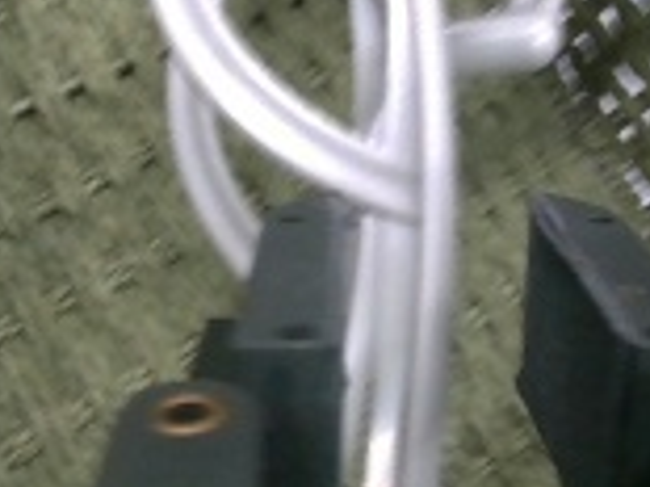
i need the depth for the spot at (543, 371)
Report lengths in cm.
10.0 centimeters

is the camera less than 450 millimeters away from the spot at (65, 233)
Yes

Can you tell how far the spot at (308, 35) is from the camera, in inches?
9.2 inches

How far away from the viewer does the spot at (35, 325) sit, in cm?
20.1 centimeters

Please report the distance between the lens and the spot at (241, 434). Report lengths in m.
0.070 meters

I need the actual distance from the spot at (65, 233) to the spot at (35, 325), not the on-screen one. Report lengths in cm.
2.2 centimeters

